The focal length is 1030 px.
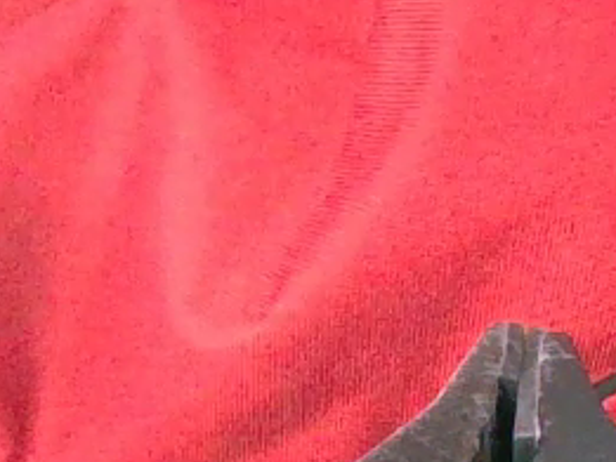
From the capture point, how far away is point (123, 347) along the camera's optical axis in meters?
0.265

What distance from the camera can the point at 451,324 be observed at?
0.215 meters

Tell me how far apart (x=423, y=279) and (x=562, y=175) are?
0.037m

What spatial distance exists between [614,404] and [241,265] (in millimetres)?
97

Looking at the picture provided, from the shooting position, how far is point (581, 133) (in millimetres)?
202

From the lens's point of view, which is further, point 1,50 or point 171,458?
point 1,50

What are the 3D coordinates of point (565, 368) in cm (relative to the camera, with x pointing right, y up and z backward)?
(3.1, -1.7, -12.1)

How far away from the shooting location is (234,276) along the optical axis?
249 mm

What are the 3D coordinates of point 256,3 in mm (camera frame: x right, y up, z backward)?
(-11, 57, -267)

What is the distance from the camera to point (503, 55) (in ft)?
0.692

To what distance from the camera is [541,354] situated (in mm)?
128

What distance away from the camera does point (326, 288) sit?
22.6cm

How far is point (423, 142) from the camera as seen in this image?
8.56 inches

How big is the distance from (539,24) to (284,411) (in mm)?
102

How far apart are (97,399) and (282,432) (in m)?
0.052

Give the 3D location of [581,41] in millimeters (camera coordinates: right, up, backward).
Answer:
(56, 39, -205)

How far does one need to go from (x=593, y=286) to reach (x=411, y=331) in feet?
0.136

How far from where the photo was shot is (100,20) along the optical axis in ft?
0.917

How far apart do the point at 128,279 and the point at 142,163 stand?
0.029 meters
